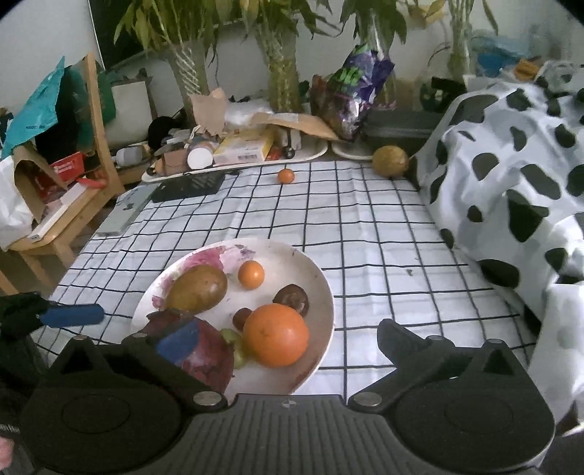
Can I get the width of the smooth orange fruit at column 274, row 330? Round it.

Approximately 0.05 m

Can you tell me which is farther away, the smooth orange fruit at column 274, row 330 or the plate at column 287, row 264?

The plate

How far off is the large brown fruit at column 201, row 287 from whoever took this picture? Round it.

Approximately 0.26 m

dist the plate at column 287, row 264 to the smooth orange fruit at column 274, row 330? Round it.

Approximately 0.11 m

